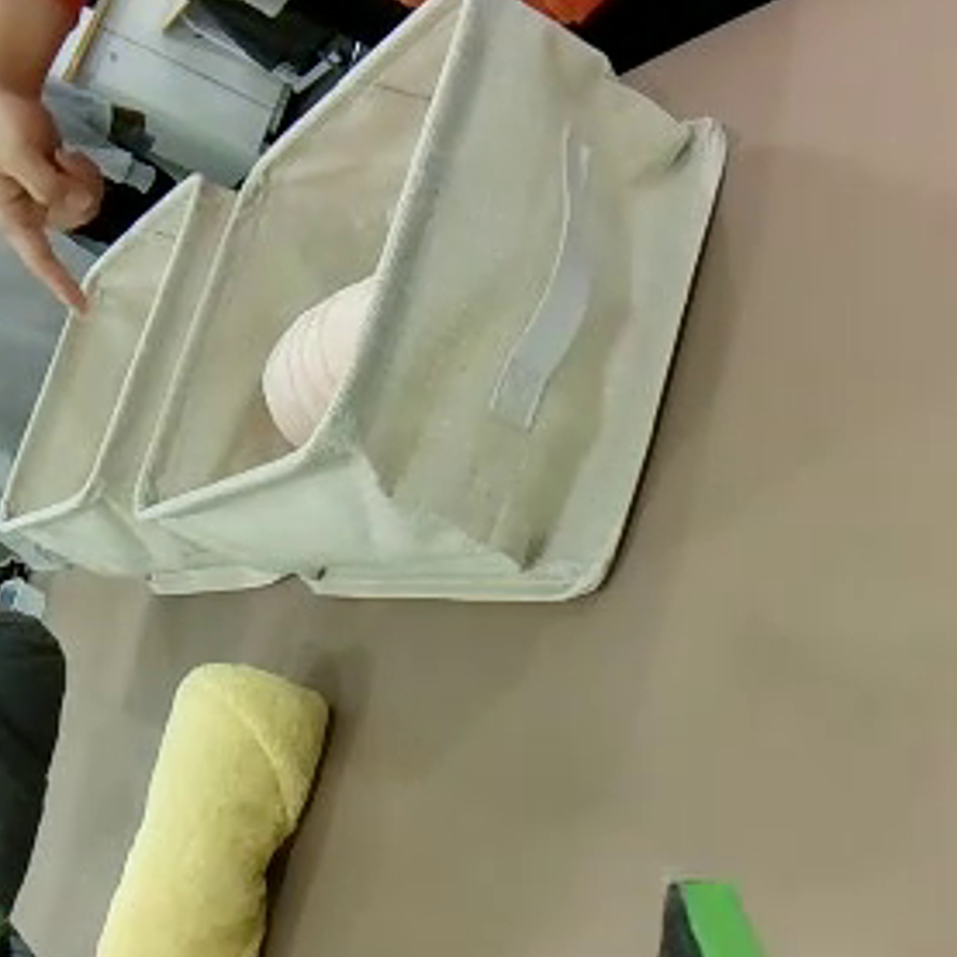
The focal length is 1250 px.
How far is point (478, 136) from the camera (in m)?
0.43
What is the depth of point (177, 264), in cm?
69.8
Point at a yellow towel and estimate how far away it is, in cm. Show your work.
Pixel: (243, 737)
Edge pixels: (127, 857), (263, 897)
Apparent size = √((263 − 127)² + (897 − 857)²) = 142 px
True size ≈ 7.1 cm
Depth = focal length × true size / apparent size = 1250 × 7.1 / 142 = 62.5 cm
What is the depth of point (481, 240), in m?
0.43
